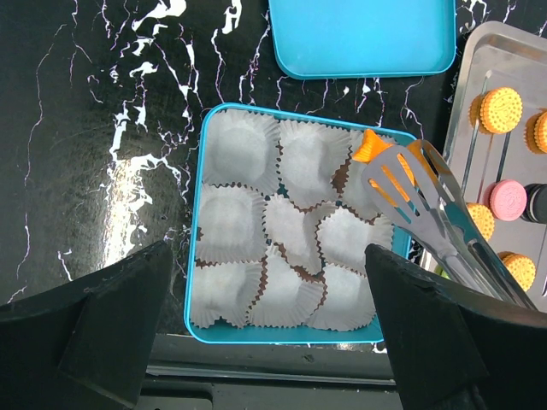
The paper cup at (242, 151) stays where it is. Does the round orange cookie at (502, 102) need to be moved left or right to reach it? left
Assuming the fingertips can cover 0.8 metres in a straight line, is the tray at (504, 55) too far for them to reach? Answer yes or no. no
is the paper cup down or up from the tray at (504, 55) in the frame down
